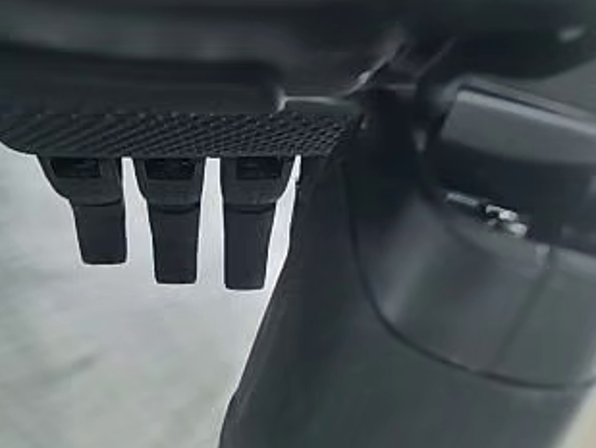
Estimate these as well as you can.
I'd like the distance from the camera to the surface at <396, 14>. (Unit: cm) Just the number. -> 5.2
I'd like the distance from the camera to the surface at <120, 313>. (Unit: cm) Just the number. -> 66.6
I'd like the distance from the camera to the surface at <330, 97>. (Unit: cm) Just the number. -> 6.3
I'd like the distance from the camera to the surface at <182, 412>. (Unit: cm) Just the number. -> 73.3
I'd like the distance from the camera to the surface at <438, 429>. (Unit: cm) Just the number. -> 6.6
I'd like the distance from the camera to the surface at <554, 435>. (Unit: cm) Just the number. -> 6.6
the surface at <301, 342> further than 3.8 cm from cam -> yep
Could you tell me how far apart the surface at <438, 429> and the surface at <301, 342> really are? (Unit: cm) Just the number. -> 1.8
